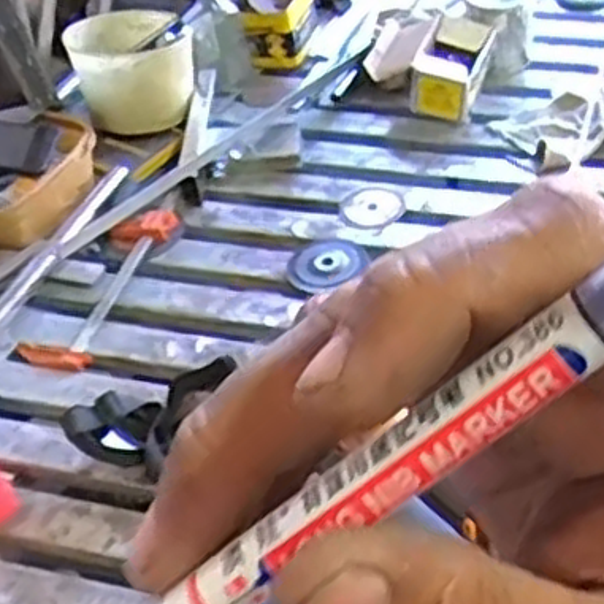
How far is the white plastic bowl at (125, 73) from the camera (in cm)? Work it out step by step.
Edges: (62, 43), (193, 43)
Real size ≈ 18.4 cm
Apparent size = 193 - 62 = 131 px
Focal length ≈ 1000 px
Distance = focal length × real size / apparent size = 1000 × 18.4 / 131 = 140.5 cm
